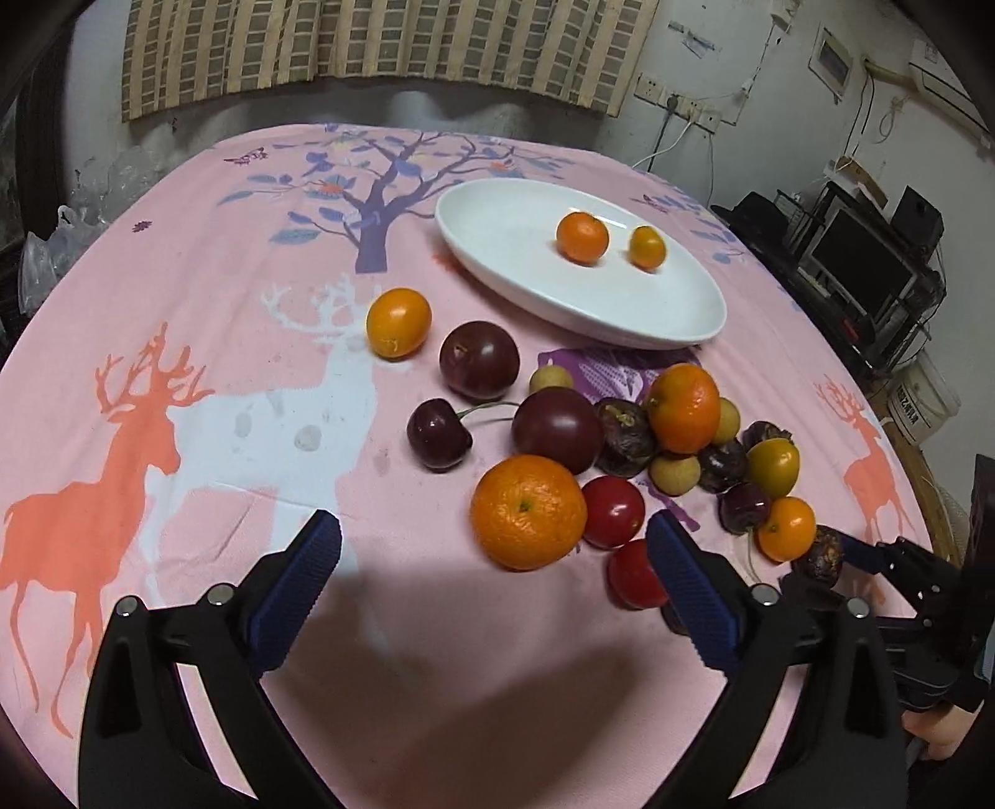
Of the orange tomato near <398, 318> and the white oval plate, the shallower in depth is the orange tomato.
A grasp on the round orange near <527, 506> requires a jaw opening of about 42mm.
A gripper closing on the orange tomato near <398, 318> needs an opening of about 34mm.
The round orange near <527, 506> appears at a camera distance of 130mm.
